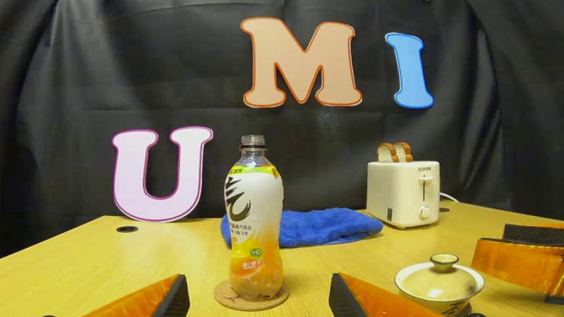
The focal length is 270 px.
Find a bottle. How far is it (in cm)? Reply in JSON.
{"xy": [250, 190], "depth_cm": 25.7}
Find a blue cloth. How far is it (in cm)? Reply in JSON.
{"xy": [332, 226], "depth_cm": 49.0}
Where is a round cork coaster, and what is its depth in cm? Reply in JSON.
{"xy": [228, 298], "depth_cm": 27.3}
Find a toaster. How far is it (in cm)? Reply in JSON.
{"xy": [404, 182], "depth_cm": 49.8}
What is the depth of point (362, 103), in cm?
71.7
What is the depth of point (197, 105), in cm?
70.0
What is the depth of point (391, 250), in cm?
39.5
